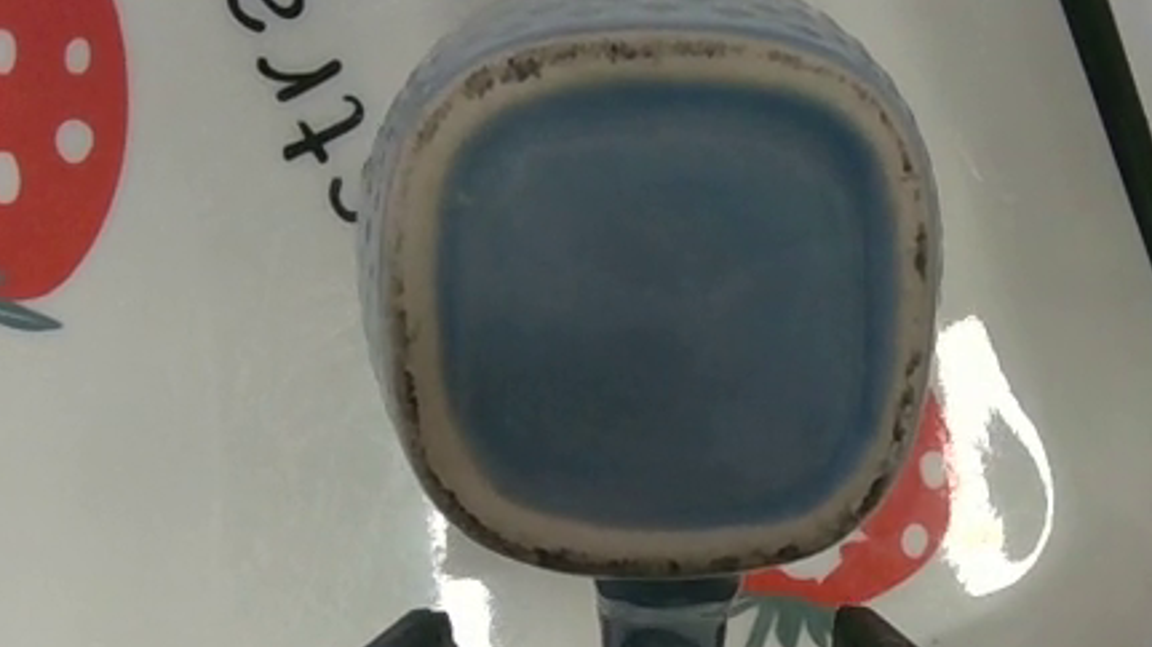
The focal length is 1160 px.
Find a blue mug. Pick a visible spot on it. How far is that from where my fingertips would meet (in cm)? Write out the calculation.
Where the fingertips would meet: at (639, 638), depth ≈ 14.9 cm
Blue mug: at (656, 220), depth ≈ 8.7 cm
Ahead = object depth - fingertip depth = 8.7 - 14.9 = -6.2 cm
Right of the fingertips ≈ 0.2 cm
Down from the fingertips ≈ -3.9 cm
Straight-line distance = sqrt(ahead^2 + right^2 + down^2) = sqrt((-6.2)^2 + 0.2^2 + (-3.9)^2) = 7.3 cm
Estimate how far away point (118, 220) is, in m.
0.170
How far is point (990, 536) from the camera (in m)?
0.187
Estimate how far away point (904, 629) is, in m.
0.192
